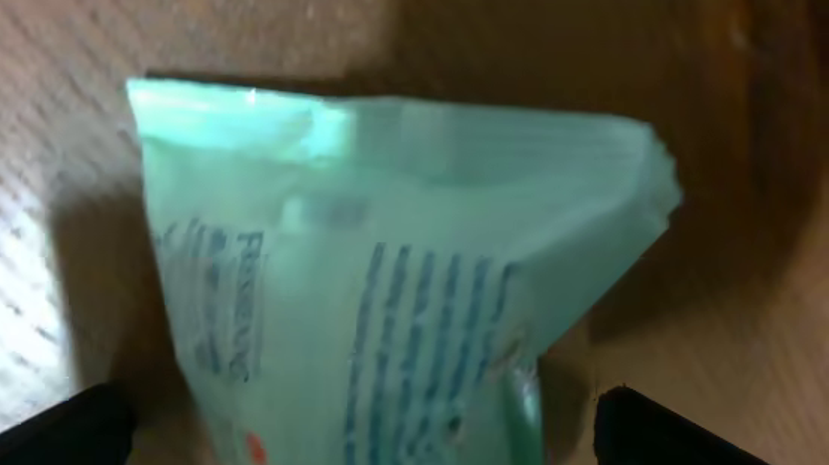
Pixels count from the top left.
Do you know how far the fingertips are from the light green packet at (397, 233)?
around 5.0cm

